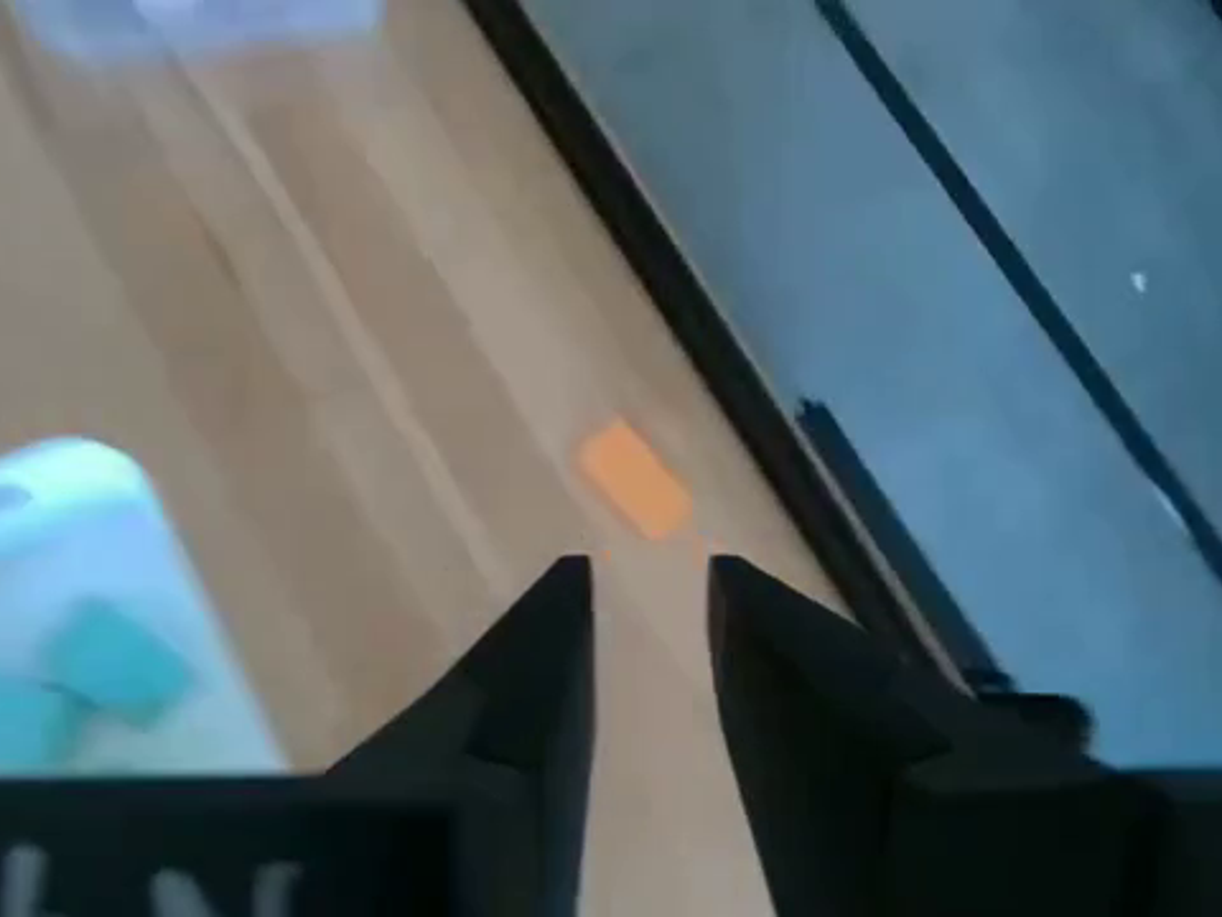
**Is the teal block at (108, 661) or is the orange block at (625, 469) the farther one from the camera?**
The orange block

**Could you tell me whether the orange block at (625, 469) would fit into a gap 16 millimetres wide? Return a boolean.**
False

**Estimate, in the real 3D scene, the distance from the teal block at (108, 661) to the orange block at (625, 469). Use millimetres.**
255 millimetres

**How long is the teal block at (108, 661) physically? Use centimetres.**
5.6 centimetres

